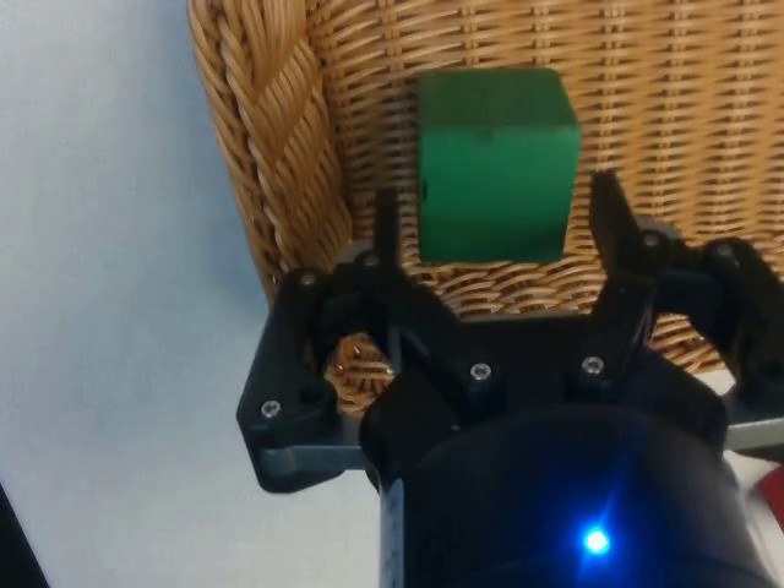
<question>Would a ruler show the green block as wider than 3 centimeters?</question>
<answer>Yep</answer>
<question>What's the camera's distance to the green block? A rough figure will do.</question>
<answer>In camera coordinates, the green block has a depth of 23 centimeters.</answer>
